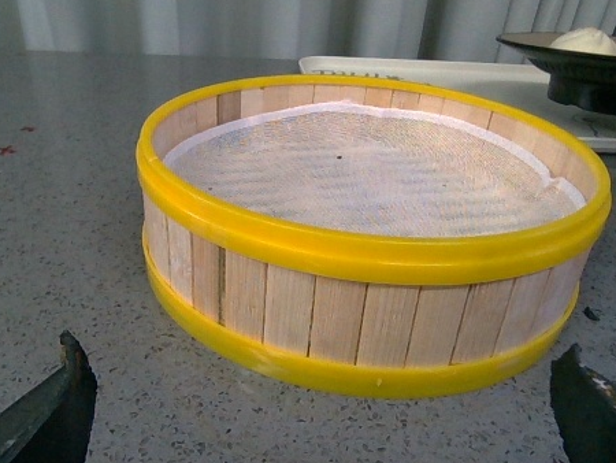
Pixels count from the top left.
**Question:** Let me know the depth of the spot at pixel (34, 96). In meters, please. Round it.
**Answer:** approximately 0.52 m

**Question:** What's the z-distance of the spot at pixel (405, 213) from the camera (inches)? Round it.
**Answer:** approximately 11 in

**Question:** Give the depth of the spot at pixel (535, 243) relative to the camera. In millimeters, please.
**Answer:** approximately 191 mm

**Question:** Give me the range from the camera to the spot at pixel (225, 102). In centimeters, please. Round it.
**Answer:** approximately 33 cm

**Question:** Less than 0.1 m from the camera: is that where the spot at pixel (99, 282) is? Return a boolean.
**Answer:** false

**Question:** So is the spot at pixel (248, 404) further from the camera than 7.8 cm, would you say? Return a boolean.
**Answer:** true

